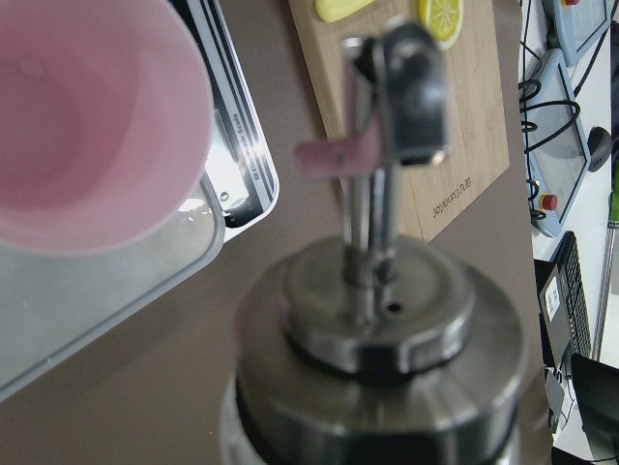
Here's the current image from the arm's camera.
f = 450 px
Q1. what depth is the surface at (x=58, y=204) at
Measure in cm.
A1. It's roughly 15.8 cm from the lens.

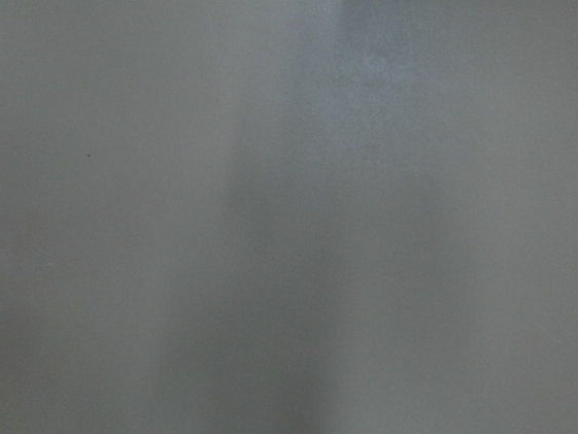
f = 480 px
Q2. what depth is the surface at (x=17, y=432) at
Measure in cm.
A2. It's roughly 36.9 cm from the lens.

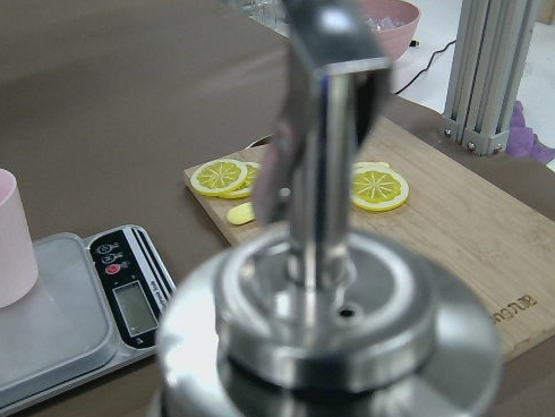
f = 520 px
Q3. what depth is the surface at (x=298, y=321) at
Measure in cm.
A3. It's roughly 12.3 cm from the lens.

